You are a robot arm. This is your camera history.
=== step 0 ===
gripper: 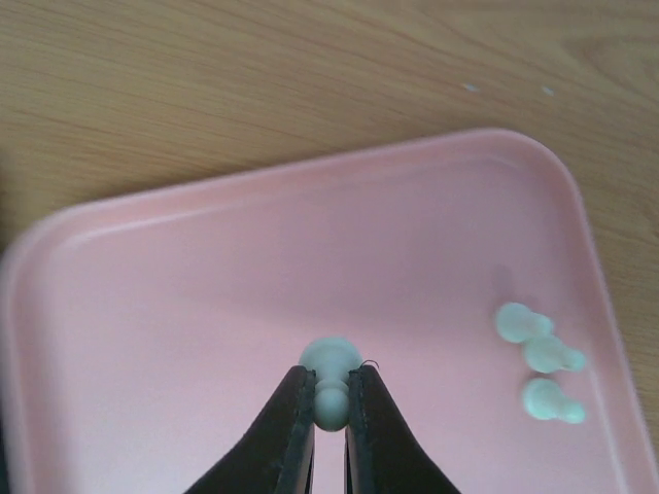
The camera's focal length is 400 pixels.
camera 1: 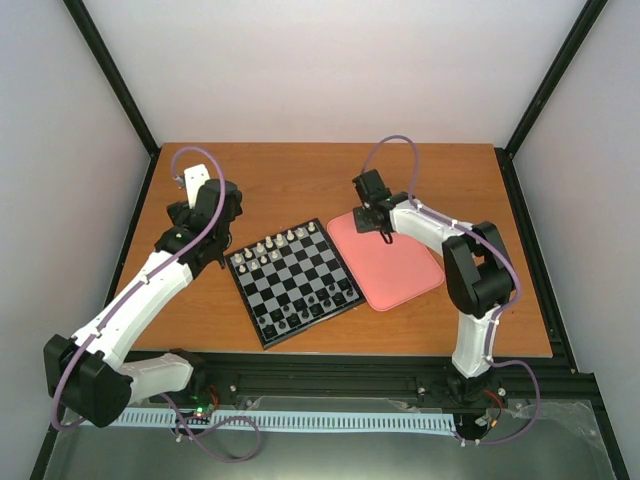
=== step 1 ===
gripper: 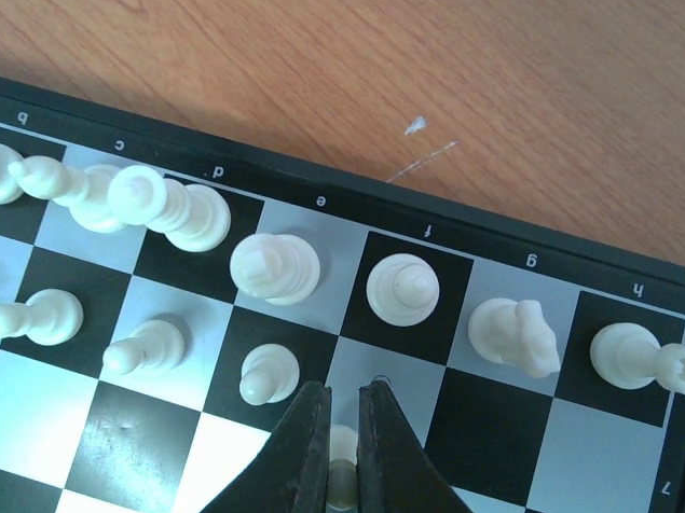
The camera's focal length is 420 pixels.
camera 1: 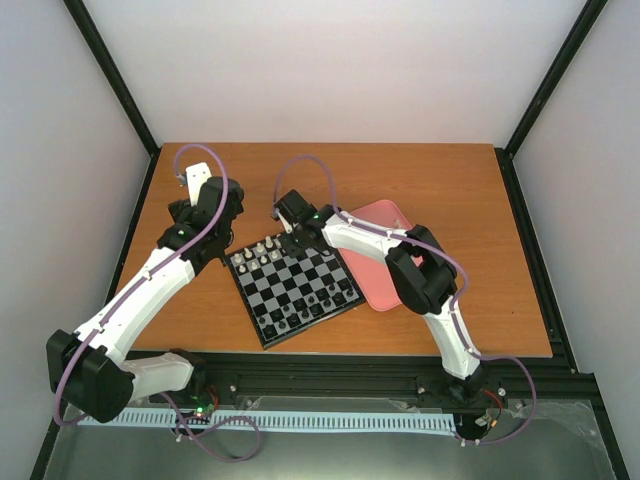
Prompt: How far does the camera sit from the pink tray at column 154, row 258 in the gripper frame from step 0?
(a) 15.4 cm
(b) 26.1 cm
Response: a

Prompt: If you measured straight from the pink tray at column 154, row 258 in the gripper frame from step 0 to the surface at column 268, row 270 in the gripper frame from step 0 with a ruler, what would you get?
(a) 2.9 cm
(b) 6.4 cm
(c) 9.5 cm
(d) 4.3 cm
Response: d

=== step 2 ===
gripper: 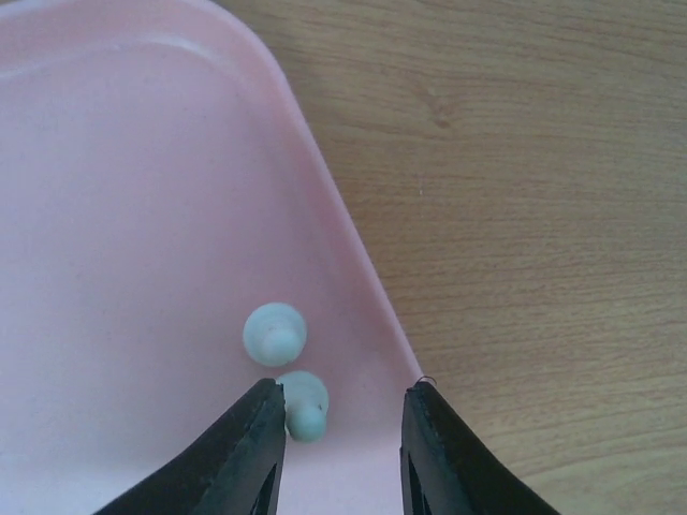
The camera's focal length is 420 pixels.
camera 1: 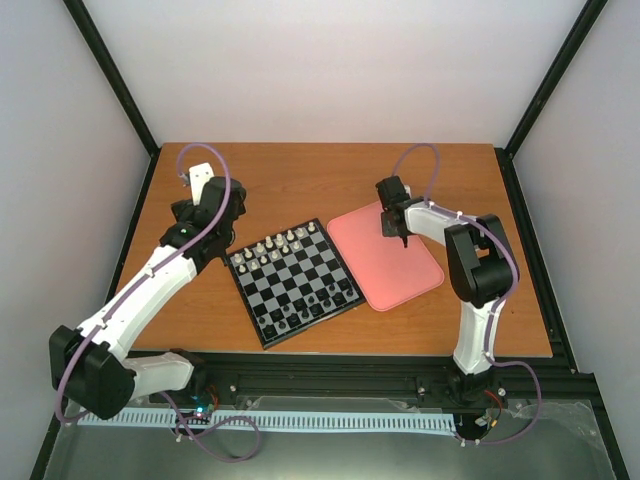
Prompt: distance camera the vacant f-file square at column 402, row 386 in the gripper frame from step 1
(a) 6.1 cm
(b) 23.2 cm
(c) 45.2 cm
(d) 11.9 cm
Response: d

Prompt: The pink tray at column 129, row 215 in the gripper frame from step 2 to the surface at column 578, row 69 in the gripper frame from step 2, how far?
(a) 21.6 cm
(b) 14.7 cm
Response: b

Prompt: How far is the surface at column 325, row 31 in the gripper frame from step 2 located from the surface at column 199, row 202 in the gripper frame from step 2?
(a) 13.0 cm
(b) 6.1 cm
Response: b

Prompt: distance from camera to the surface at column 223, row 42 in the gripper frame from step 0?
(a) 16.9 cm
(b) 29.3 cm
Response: a

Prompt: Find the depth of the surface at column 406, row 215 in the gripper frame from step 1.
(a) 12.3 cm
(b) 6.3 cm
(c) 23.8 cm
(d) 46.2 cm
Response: a

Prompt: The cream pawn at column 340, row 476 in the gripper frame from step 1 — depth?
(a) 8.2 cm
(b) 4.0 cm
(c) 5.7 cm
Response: a

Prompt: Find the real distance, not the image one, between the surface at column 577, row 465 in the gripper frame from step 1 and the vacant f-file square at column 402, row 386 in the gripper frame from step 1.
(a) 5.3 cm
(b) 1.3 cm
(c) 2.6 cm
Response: a

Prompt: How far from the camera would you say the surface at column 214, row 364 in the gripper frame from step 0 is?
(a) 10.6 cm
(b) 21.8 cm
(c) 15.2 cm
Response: c

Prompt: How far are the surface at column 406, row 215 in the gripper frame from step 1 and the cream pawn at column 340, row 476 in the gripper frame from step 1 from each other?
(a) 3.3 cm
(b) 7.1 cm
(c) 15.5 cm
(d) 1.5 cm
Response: b

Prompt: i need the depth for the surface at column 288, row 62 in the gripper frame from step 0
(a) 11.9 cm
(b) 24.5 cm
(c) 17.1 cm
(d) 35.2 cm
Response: c

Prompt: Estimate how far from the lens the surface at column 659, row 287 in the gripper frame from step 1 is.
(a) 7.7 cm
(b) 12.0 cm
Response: b

